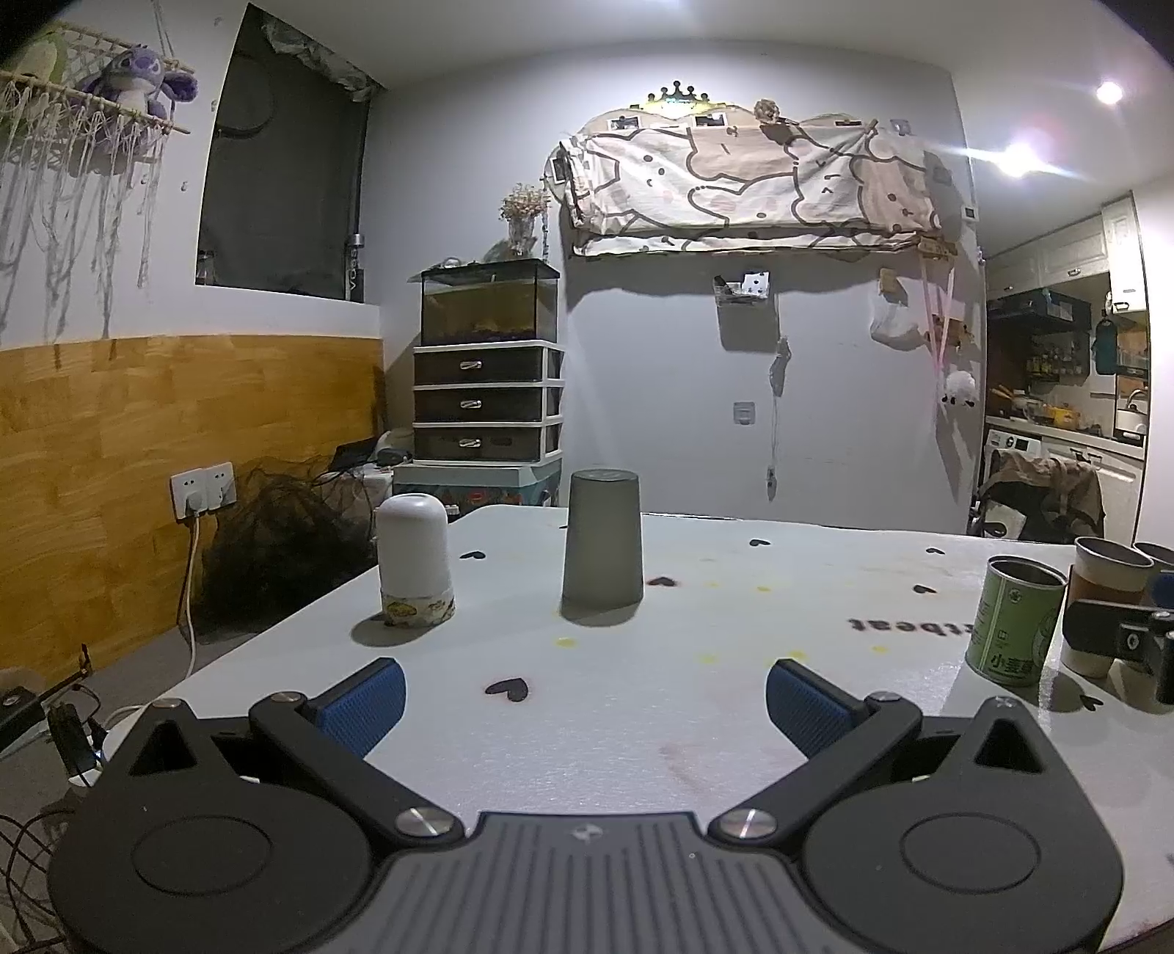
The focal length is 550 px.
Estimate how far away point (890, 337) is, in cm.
112.0
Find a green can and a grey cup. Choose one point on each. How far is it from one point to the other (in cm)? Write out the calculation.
Green can: pixel (1021, 601), depth ≈ 29.2 cm
Grey cup: pixel (605, 551), depth ≈ 46.9 cm
Offset in the image plane ≈ 29.2 cm
Depth offset = 46.9 - 29.2 = 17.7 cm
Distance = √(offset in the image plane² + depth offset²) = √(29.2² + 17.7²) = 34.1 cm
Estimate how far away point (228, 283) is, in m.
0.909
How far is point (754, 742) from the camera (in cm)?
28.3
